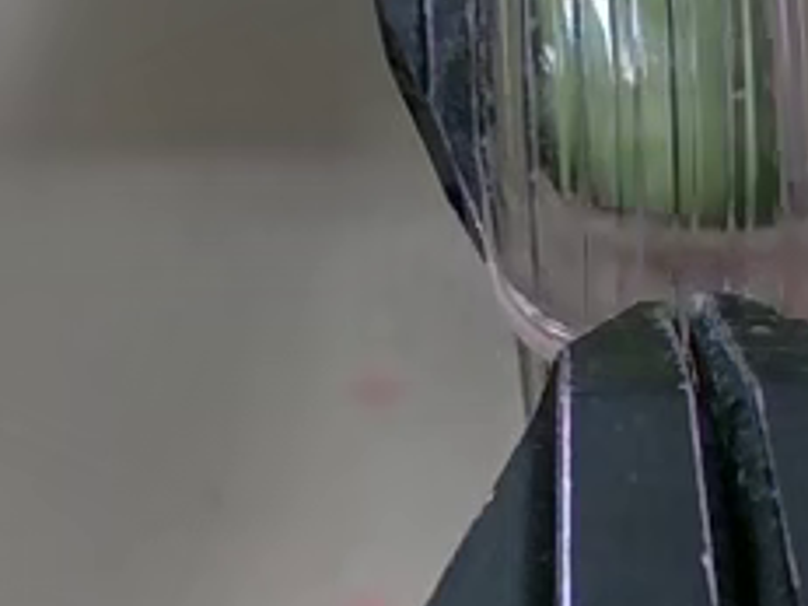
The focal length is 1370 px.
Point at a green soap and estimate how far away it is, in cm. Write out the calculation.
Location: (648, 50)
Edges: (535, 29), (766, 19)
Size in pixels = √((766 - 535)² + (29 - 19)²) = 231 px
Actual size ≈ 2.1 cm
Depth = focal length · actual size / size in pixels = 1370 · 2.1 / 231 = 12.5 cm
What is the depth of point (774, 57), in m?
0.121
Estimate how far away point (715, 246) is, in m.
0.124
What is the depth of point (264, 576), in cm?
17.9
